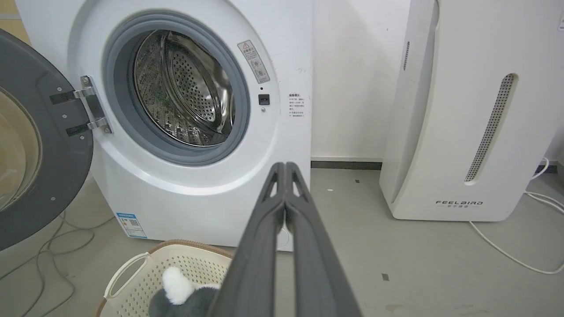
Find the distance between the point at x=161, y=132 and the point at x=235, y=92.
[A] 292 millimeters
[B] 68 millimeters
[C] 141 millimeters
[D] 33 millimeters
A

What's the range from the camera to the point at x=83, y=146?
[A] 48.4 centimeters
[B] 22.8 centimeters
A

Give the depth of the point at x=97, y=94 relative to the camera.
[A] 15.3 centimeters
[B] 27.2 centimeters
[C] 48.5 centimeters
C

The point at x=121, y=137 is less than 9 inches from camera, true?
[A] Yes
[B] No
B

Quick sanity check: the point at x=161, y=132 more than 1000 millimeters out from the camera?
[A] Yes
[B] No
B

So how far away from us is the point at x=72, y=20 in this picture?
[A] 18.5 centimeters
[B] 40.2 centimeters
B

